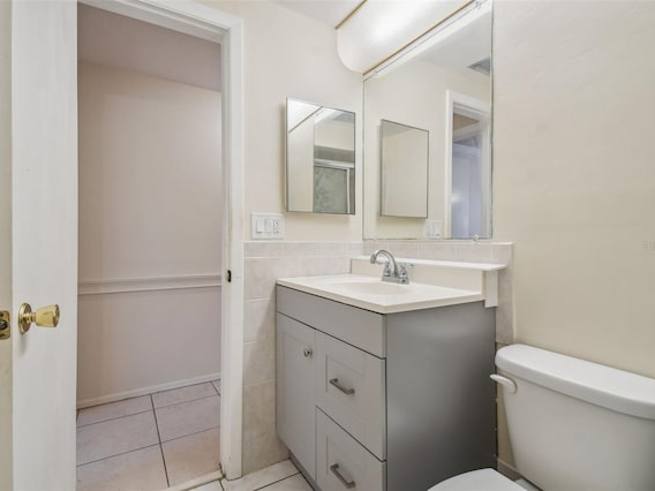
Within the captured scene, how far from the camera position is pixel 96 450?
1.60 metres

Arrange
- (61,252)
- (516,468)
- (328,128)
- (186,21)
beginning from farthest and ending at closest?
(328,128) > (186,21) > (516,468) > (61,252)

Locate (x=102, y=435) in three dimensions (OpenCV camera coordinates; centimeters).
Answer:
(-126, 106, 172)

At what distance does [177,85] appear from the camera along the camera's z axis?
2312mm

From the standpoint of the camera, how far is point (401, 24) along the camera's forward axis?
1.51 metres

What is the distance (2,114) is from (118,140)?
1821 millimetres

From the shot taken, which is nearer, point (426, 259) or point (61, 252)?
point (61, 252)

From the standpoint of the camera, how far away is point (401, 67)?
5.49 feet

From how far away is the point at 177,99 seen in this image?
231 centimetres

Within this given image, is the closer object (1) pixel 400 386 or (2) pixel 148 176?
(1) pixel 400 386

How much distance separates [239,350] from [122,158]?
1621mm

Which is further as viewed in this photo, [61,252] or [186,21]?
[186,21]

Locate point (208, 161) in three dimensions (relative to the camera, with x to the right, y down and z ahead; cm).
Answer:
(-93, -65, 243)

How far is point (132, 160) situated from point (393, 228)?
184 centimetres

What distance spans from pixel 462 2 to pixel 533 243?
1030 millimetres

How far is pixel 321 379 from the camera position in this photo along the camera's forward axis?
1202 millimetres

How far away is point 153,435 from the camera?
5.73 ft

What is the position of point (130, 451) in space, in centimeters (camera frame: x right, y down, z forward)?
(-102, 106, 160)

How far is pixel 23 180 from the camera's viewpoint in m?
0.63

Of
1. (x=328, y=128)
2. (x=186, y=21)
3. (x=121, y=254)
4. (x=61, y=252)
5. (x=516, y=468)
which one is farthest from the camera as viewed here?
(x=121, y=254)

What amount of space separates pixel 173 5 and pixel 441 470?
6.60 feet

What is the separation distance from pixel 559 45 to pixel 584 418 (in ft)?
3.72

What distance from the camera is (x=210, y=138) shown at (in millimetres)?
2446
